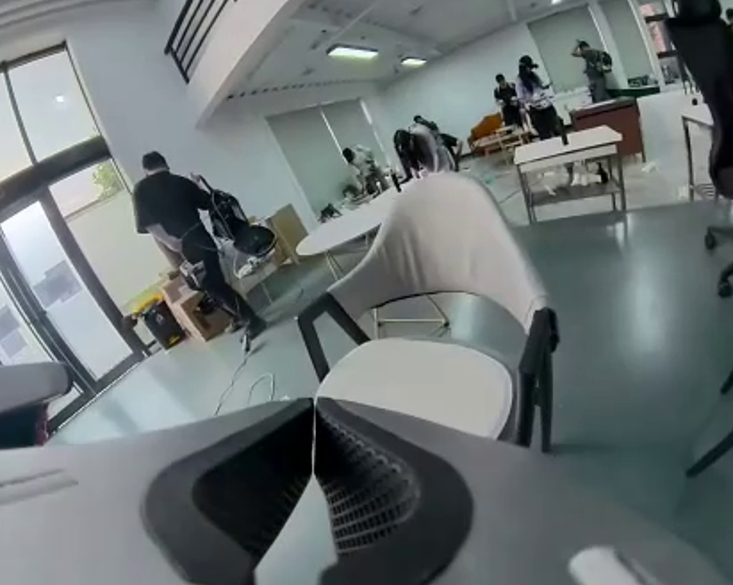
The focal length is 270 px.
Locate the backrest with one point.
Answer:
[453, 247]

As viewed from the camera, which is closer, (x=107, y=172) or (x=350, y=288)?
(x=350, y=288)

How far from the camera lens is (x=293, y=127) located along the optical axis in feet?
13.41

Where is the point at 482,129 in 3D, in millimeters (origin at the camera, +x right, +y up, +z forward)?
(2586, 3409, 5067)

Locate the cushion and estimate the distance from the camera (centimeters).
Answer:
[421, 386], 54.2 centimeters

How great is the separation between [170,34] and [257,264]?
3563mm

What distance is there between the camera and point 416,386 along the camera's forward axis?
0.55m

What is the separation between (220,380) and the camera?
1709 mm

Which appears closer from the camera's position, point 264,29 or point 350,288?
point 350,288

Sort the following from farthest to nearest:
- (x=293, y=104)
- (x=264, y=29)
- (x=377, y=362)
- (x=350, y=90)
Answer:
(x=350, y=90), (x=293, y=104), (x=264, y=29), (x=377, y=362)

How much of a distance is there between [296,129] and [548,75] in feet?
16.72

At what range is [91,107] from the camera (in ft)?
5.93

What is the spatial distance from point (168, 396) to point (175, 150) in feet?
9.67

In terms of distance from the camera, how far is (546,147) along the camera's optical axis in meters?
1.52

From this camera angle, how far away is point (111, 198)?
231.7cm

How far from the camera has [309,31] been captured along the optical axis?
92.21 inches

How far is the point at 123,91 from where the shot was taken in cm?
199.9

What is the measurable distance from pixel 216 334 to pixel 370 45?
15.778 ft

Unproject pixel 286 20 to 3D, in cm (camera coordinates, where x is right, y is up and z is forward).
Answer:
(-63.1, 243.4, 165.5)
